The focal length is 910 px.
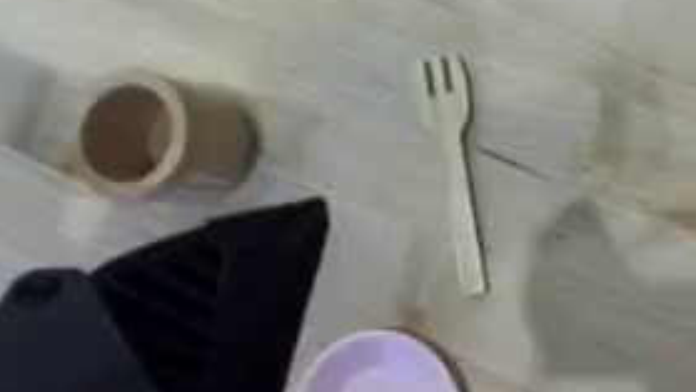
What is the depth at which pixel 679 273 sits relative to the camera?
1.252 feet

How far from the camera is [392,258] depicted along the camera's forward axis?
432 millimetres

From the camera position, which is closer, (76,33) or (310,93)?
(310,93)

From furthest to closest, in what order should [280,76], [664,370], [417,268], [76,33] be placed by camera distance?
1. [76,33]
2. [280,76]
3. [417,268]
4. [664,370]

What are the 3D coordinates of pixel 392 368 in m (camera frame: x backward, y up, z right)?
(-0.421, -0.078, 0.021)

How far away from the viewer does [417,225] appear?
42.8 centimetres

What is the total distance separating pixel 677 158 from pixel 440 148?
11.0 centimetres

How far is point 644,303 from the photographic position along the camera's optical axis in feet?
1.269

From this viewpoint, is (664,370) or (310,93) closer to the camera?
(664,370)

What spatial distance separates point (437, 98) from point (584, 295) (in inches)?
4.50

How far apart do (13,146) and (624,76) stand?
0.317 metres

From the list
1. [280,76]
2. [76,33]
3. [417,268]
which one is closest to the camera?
[417,268]

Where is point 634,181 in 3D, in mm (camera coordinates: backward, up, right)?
(-391, 6, 127)

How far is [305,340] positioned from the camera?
44.5 centimetres

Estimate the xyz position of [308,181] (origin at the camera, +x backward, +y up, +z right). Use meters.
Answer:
(-0.451, 0.007, -0.018)

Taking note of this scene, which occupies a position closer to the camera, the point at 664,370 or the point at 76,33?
the point at 664,370

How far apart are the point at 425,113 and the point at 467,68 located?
0.095ft

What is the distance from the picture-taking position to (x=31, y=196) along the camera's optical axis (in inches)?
20.00

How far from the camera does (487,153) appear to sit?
1.371 feet

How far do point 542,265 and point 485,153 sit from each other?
58 millimetres

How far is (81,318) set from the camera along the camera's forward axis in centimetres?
15.2

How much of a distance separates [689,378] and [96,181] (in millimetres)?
271

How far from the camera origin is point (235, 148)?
1.475 feet
